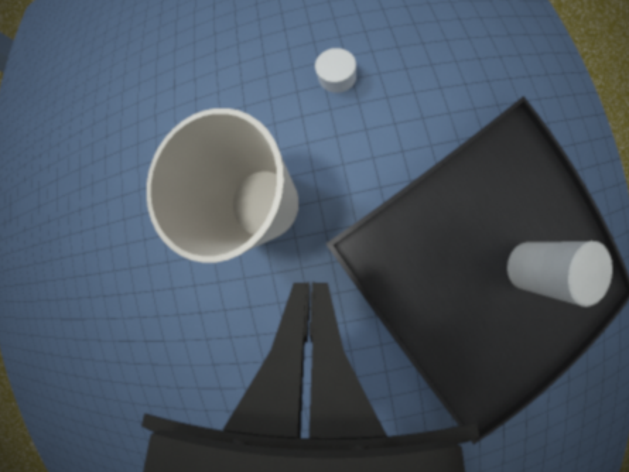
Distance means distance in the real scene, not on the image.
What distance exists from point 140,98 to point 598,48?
1.526 meters

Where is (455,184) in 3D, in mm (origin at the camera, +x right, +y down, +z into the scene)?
(114, -40, 230)

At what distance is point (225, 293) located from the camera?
0.856 feet

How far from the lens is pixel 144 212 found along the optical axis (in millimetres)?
276

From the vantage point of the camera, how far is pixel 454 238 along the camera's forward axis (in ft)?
0.754

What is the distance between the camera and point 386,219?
23.8 centimetres

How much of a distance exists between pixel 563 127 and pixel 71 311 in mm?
573

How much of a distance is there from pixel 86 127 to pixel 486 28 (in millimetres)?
467

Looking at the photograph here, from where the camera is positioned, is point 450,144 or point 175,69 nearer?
point 450,144

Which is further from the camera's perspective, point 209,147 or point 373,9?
point 373,9

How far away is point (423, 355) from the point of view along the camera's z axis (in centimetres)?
23.2

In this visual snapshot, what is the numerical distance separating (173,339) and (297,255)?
0.495 feet

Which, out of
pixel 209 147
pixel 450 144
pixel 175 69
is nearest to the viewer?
pixel 209 147

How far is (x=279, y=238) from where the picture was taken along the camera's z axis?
0.834 feet

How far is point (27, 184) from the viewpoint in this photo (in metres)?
0.315

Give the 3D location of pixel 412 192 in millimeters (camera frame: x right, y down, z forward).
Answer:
(77, -33, 235)

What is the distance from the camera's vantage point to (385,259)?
23.8cm
